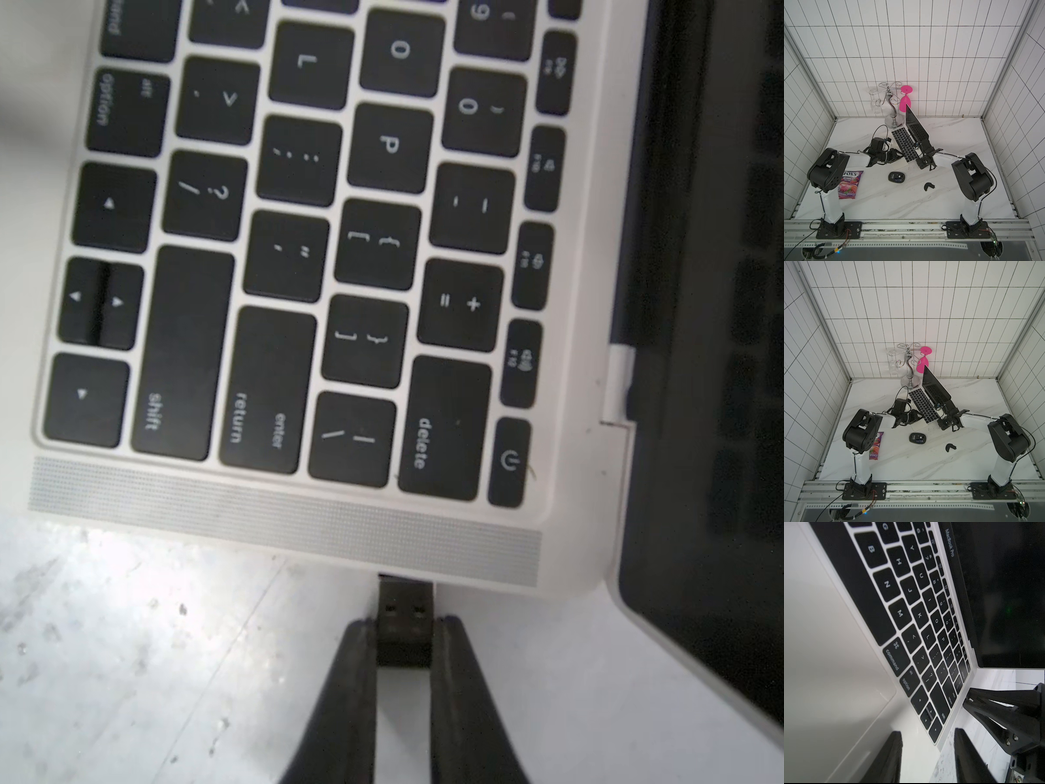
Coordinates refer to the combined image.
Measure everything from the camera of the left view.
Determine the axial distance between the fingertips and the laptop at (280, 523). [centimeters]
0.7
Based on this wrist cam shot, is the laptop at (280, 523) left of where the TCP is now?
Yes
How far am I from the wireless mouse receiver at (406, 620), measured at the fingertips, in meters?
0.007
